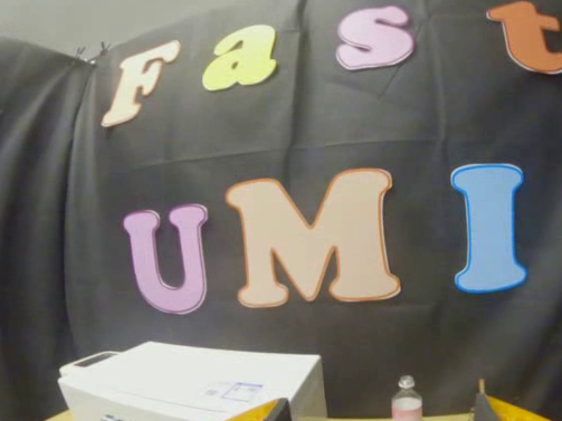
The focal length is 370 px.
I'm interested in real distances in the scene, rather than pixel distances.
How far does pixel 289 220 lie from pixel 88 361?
0.704 m

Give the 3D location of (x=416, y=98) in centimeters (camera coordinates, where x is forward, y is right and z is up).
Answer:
(71.0, 27.6, 28.5)

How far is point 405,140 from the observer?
70.7 cm

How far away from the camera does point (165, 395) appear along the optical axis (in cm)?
46.1

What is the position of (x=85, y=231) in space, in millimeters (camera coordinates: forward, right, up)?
(1013, -630, -49)

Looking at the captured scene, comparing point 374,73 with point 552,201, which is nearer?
point 552,201

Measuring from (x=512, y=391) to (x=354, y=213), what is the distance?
58.7cm

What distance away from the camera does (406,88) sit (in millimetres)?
722

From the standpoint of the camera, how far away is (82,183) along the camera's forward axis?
104.4 cm

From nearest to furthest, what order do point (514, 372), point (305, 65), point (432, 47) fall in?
point (514, 372), point (432, 47), point (305, 65)

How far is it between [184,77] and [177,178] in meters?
0.344

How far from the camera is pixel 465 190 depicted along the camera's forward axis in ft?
2.134

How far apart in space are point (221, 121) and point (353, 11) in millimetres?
473

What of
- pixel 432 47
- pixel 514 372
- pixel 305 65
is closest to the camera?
pixel 514 372

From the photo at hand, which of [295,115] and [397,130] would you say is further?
[295,115]

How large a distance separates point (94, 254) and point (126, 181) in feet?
0.871

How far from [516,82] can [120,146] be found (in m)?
1.068

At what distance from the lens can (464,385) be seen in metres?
0.616

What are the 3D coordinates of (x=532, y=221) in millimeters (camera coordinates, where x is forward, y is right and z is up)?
(596, 502, -12)

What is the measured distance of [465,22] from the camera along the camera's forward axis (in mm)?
692

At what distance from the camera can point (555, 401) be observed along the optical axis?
0.541 meters

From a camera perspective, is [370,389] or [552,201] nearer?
[552,201]

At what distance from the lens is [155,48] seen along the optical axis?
1.039 m
